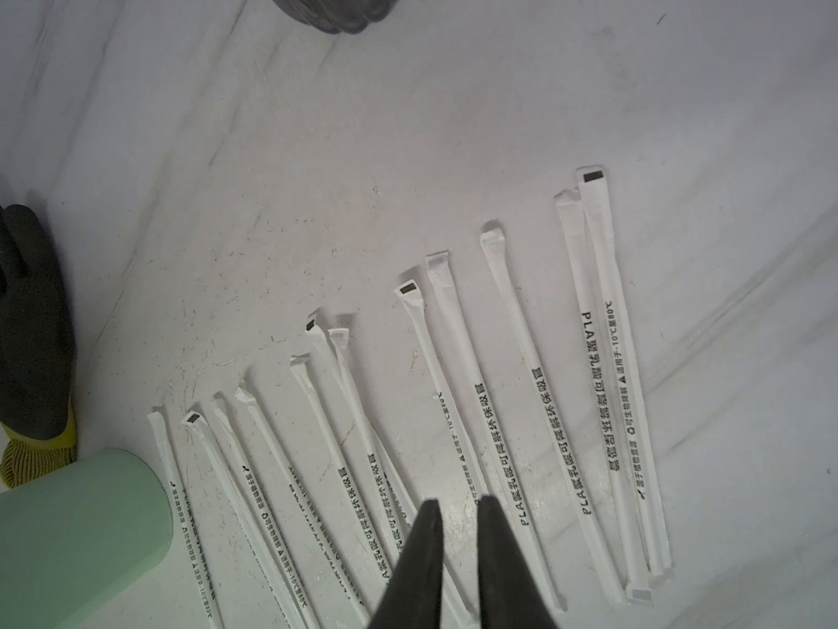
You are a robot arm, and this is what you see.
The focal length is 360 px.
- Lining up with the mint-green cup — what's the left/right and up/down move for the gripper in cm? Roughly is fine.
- 26 cm left / 14 cm down
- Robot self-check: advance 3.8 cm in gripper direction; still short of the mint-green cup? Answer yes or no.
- yes
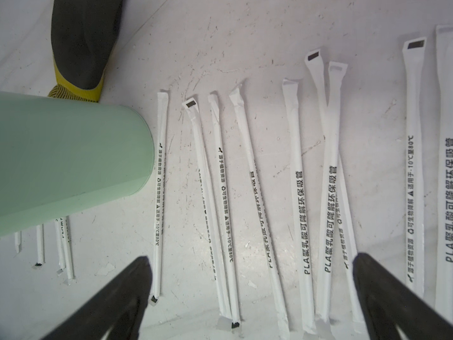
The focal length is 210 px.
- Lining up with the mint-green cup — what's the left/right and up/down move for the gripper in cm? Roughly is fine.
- 15 cm left / 1 cm up
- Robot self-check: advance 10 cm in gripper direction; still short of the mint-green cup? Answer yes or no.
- no
